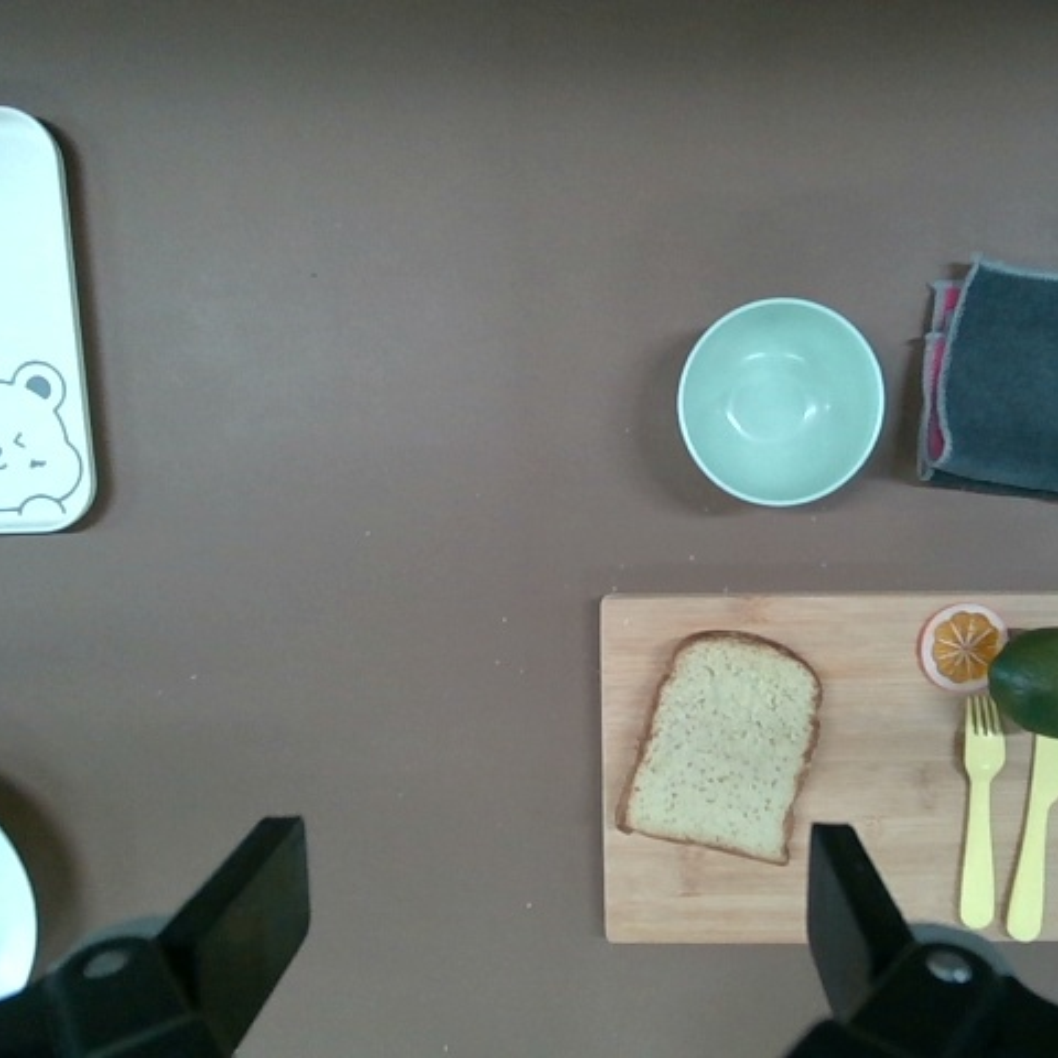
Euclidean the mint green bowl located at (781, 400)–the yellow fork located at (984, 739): 25.6 cm
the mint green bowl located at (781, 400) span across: 11.9 cm
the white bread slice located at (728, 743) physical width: 10.8 cm
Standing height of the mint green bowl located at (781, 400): 4.9 cm
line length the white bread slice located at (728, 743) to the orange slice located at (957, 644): 16.1 cm
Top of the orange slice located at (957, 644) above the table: 1.8 cm
